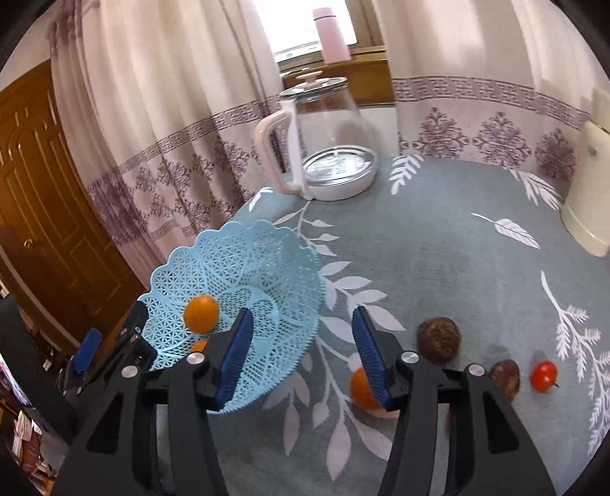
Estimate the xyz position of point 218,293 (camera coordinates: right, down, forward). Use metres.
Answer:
(-0.108, 0.057, 0.279)

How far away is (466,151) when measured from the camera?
40.3cm

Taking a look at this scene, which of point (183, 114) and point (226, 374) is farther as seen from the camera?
point (183, 114)

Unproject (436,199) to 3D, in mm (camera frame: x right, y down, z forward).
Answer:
(199, -74, 313)

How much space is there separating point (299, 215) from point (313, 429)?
29.8 cm

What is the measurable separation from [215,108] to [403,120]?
1.564 feet

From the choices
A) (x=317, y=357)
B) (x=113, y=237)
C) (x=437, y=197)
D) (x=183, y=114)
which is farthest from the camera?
(x=113, y=237)

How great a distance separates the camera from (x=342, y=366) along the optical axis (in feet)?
0.612

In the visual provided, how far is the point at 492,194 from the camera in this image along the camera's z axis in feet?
0.938

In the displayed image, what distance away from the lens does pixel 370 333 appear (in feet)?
0.289

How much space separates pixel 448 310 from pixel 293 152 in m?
0.300

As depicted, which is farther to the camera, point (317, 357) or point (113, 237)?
point (113, 237)

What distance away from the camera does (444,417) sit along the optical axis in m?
0.120

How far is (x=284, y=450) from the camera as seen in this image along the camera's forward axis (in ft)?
0.452

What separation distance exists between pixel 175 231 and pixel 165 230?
73 millimetres

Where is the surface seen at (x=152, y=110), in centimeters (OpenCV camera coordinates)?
(-48.0, -44.0, 53.7)

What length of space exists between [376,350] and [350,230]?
24.5cm

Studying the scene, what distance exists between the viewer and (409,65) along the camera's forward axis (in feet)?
1.014

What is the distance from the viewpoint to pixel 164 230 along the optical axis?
1089mm

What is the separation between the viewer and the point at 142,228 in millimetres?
1182

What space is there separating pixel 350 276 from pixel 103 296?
183.8cm

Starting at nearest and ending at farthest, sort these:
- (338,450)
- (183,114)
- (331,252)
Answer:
(338,450)
(331,252)
(183,114)

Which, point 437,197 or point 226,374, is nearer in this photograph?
point 226,374
